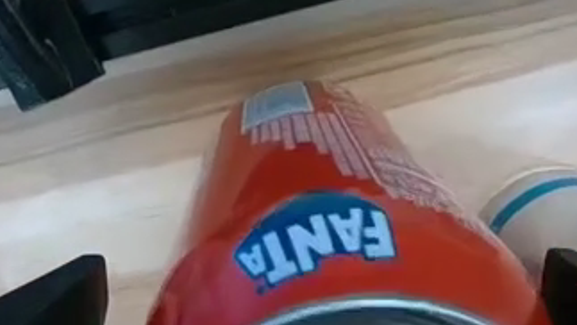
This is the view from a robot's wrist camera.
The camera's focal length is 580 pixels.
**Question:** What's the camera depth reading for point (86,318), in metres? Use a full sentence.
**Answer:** The depth of point (86,318) is 0.094 m.

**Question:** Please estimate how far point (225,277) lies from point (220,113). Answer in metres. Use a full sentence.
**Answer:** Point (220,113) lies at a distance from point (225,277) of about 0.112 m.

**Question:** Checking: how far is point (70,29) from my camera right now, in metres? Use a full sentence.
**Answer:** From the viewpoint of this photo, point (70,29) is 0.149 m away.

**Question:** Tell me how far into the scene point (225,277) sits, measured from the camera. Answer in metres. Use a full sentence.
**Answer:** Point (225,277) is at a depth of 0.076 m.

